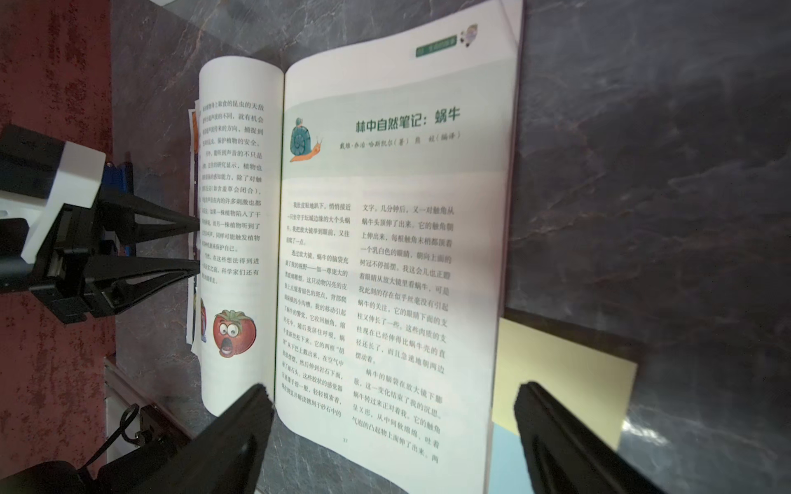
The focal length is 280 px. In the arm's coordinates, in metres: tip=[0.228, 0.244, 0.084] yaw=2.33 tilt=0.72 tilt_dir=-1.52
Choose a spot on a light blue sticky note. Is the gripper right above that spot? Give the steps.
Light blue sticky note: at (509, 477)
Going straight down, the gripper lands at: (463, 339)
Error right in the picture ≈ 0.025 m
Error up in the picture ≈ -0.065 m
Picture right, in the arm's axes = (cos(yaw), sin(yaw)) = (cos(2.33), sin(2.33)) = (-0.688, 0.725)
Picture up, in the arm's axes = (-sin(yaw), cos(yaw)) = (-0.725, -0.688)
Move = error right × picture right + error up × picture up = 0.025 × (-0.688, 0.725) + (-0.065) × (-0.725, -0.688) = (0.030, 0.063) m
Target = tip + move = (0.228, 0.244) + (0.030, 0.063) = (0.258, 0.307) m
Length of the move = √(0.030² + 0.063²) = 0.070 m
Lined up (within 0.02 m)? 0.070 ≥ 0.02, so no
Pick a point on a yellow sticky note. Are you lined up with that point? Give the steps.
Yellow sticky note: at (586, 378)
Going straight down, the gripper lands at: (463, 339)
Error right in the picture ≈ 0.057 m
Error up in the picture ≈ -0.008 m
Picture right, in the arm's axes = (cos(yaw), sin(yaw)) = (cos(2.33), sin(2.33)) = (-0.688, 0.725)
Picture up, in the arm's axes = (-sin(yaw), cos(yaw)) = (-0.725, -0.688)
Move = error right × picture right + error up × picture up = 0.057 × (-0.688, 0.725) + (-0.008) × (-0.725, -0.688) = (-0.033, 0.047) m
Target = tip + move = (0.228, 0.244) + (-0.033, 0.047) = (0.195, 0.291) m
Length of the move = √((-0.033)² + 0.047²) = 0.057 m
Lined up (within 0.02 m)? 0.057 ≥ 0.02, so no
